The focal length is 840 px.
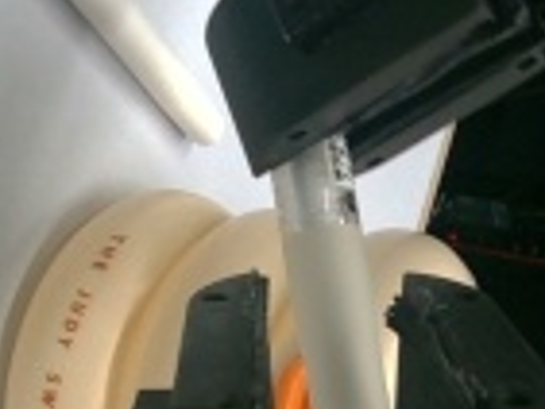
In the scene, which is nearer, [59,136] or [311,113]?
[311,113]

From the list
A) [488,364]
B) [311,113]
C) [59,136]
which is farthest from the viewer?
[59,136]

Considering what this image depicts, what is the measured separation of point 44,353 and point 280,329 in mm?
54

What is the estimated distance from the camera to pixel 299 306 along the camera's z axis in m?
0.11

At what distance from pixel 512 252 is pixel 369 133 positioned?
81.60 inches

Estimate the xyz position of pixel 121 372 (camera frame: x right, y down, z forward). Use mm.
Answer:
(-33, 37, 182)

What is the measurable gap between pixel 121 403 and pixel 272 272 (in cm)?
4.4

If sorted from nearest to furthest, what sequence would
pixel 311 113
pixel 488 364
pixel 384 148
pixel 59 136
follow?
pixel 488 364 → pixel 311 113 → pixel 384 148 → pixel 59 136

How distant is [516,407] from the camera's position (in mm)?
71

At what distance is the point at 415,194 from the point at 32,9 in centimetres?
35.0

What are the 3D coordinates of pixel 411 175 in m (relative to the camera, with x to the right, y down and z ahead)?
(0.082, -0.016, 0.501)

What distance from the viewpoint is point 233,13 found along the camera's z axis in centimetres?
11.3

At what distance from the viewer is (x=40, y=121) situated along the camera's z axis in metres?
0.20

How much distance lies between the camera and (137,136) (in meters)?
0.24

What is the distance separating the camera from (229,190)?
0.962ft

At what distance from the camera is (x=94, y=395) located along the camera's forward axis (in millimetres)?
182

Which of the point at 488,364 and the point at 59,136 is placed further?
the point at 59,136

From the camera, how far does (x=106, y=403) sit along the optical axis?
181 mm

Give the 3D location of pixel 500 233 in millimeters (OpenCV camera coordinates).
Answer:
(595, 80, 2209)

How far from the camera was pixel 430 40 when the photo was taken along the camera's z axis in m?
0.10

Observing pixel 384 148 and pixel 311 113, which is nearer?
pixel 311 113

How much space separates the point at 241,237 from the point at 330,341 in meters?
0.10
